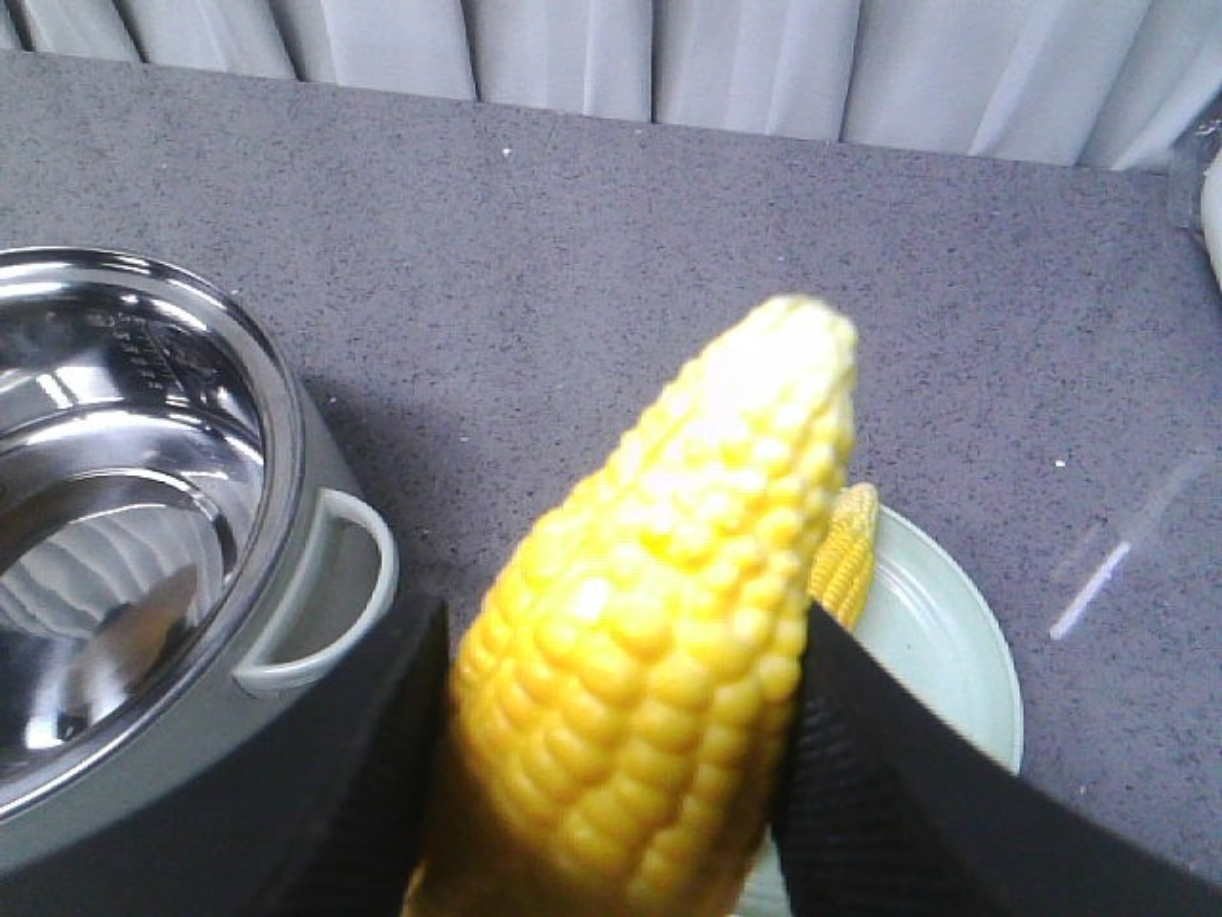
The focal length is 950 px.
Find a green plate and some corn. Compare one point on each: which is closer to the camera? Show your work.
Green plate: at (927, 625), depth ≈ 42.6 cm
Corn: at (625, 673), depth ≈ 9.4 cm
Compare the depths: 9.4 < 42.6
Closer: corn
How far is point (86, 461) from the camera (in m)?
0.446
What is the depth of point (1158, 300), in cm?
54.9
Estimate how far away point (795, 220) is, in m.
0.594
